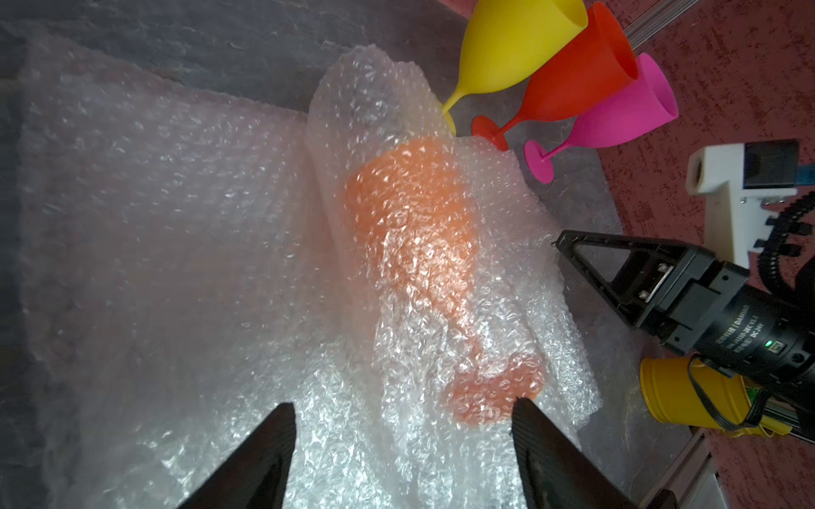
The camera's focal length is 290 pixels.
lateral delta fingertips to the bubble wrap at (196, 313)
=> left by 11.4 cm
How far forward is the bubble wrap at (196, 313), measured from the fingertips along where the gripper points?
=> 6.4 cm
